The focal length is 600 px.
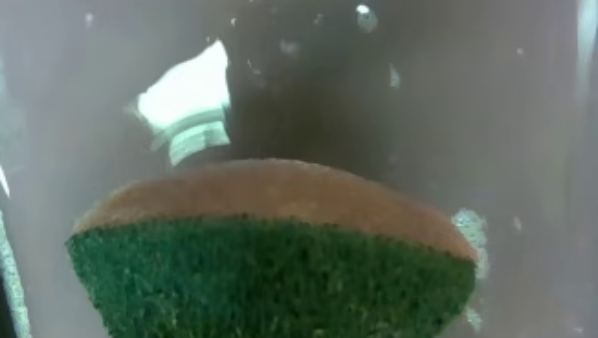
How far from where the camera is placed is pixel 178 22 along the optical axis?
154mm

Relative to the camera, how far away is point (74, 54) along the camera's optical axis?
15.4cm

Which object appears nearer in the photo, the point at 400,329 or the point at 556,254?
the point at 400,329

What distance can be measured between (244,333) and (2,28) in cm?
12.3

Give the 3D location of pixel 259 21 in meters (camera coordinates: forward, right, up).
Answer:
(0.155, -0.010, 0.037)

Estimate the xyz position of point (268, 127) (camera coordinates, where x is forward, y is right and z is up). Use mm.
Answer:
(160, -8, 11)

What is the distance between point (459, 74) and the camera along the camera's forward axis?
15.8cm

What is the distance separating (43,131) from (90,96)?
17 millimetres

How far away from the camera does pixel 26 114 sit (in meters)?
0.16

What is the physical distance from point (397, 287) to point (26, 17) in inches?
4.96

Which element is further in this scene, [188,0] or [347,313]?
[188,0]

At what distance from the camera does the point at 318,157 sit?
0.530 ft

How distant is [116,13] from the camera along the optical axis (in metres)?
0.15

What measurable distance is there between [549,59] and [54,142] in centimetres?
13.1

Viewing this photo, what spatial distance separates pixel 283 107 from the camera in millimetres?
159

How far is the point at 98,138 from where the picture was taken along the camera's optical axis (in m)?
0.16

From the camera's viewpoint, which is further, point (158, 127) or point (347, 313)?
point (158, 127)
